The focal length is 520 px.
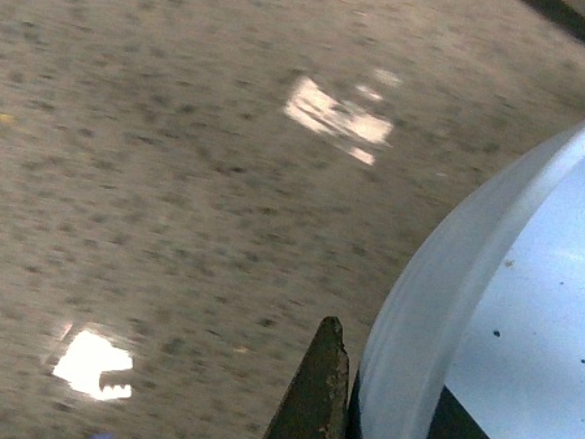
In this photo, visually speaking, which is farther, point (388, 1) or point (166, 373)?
point (388, 1)

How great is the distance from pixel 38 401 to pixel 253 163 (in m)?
0.071

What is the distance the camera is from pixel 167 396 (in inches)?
4.60

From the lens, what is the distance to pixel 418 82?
138mm

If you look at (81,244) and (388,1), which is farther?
(388,1)

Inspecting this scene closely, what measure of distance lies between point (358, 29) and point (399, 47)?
0.038 ft

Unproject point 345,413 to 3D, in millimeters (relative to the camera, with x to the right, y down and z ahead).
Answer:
(8, 28, 74)

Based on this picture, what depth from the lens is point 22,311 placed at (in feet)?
0.369

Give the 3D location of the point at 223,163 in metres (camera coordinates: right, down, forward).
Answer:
(-0.016, -0.013, 0.125)

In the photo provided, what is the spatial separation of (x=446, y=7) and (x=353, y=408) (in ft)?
0.366

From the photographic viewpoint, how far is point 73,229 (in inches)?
4.59

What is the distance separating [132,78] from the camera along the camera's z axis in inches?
4.81

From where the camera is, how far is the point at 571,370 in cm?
12.5

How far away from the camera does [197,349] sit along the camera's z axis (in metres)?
0.119

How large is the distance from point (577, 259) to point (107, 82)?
0.386ft

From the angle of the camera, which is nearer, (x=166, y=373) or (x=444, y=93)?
(x=166, y=373)

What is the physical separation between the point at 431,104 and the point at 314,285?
5.7 centimetres

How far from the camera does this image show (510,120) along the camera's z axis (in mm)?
142

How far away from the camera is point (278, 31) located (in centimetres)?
13.1

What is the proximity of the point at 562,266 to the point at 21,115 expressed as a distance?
129 millimetres

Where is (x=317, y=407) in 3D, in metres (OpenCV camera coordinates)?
(0.003, 0.026, 0.072)
